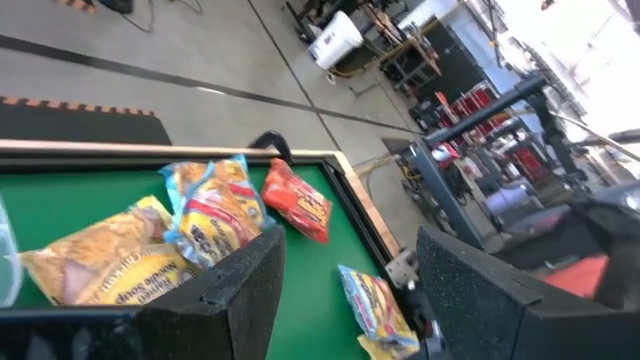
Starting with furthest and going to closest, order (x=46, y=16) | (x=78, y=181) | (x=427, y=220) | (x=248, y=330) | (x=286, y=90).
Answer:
(x=427, y=220)
(x=286, y=90)
(x=46, y=16)
(x=78, y=181)
(x=248, y=330)

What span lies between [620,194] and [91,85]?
78.15 inches

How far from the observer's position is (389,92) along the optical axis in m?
5.951

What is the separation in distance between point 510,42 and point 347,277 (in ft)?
19.451

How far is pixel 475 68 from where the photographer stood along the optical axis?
5216 millimetres

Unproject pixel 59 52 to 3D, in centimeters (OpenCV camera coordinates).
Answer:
(-121.0, -60.1, 147.4)

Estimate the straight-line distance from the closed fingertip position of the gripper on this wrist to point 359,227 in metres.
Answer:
0.635

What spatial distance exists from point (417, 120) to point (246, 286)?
20.473 ft

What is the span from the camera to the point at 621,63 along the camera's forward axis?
14.322 feet

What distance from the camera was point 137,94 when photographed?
1679 millimetres

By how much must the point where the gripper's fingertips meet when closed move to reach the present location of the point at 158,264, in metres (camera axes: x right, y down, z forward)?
(-0.177, 0.064, 0.218)

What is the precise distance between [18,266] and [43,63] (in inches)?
67.52

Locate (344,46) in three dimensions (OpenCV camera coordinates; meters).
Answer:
(0.276, -1.737, 4.105)

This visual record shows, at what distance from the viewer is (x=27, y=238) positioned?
0.938 ft

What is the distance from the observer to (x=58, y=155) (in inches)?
13.29

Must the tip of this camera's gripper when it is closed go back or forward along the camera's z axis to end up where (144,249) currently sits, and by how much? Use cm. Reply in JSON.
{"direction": "forward", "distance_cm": 21.4}

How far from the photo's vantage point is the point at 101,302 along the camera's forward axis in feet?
0.894

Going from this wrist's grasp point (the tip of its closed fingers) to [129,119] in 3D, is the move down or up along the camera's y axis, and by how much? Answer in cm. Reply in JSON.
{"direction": "up", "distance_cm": 32.3}

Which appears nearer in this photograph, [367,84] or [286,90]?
[286,90]

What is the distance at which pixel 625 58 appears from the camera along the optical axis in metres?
4.337

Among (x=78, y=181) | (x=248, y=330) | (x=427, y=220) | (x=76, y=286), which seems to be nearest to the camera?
(x=248, y=330)

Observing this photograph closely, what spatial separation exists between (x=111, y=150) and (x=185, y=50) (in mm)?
2155

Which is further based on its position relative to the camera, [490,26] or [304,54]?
[490,26]

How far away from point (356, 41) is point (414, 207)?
2.177 meters

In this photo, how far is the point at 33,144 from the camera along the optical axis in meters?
0.325

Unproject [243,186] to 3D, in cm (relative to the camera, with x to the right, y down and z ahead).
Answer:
(-11.9, 0.5, 48.7)

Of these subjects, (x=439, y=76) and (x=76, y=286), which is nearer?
(x=76, y=286)
